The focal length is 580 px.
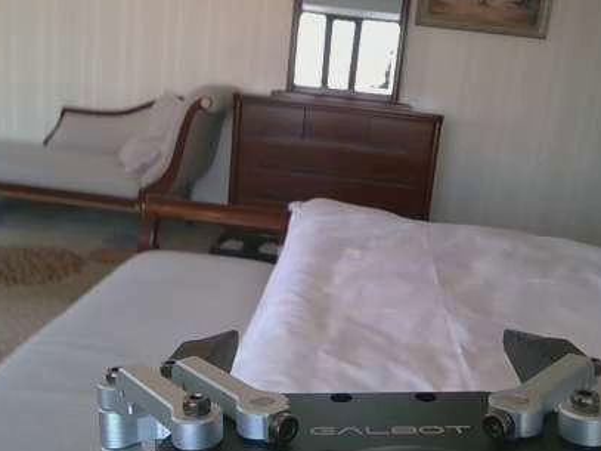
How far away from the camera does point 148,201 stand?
1.868 m

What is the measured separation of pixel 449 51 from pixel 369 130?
32.33 inches

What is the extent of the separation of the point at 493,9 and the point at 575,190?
1.243 meters

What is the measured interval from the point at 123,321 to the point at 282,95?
2.170 meters

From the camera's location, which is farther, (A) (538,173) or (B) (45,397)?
(A) (538,173)

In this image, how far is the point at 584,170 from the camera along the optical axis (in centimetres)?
356.9

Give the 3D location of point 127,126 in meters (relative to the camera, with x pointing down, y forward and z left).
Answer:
(-0.610, 3.643, 1.056)

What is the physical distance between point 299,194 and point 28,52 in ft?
6.517

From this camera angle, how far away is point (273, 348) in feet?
2.867

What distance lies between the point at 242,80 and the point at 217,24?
0.370m

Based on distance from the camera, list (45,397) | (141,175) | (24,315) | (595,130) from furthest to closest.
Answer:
(595,130) > (141,175) > (24,315) > (45,397)

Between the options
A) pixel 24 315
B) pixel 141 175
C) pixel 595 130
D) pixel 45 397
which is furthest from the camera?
pixel 595 130

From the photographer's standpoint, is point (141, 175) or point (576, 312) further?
point (141, 175)

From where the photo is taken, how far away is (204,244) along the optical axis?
335.1 centimetres

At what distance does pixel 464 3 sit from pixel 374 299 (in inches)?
113.78

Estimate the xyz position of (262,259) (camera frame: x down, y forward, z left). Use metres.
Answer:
(0.178, 3.098, 0.196)

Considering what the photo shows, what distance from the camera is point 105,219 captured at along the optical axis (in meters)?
3.670

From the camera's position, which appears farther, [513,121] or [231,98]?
[513,121]

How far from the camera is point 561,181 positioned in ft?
11.808

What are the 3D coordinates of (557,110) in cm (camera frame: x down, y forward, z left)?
(-71.8, 350.2, -160.2)

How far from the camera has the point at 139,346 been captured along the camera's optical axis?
1184 millimetres

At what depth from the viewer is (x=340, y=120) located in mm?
3190

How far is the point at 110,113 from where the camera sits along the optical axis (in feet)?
12.122
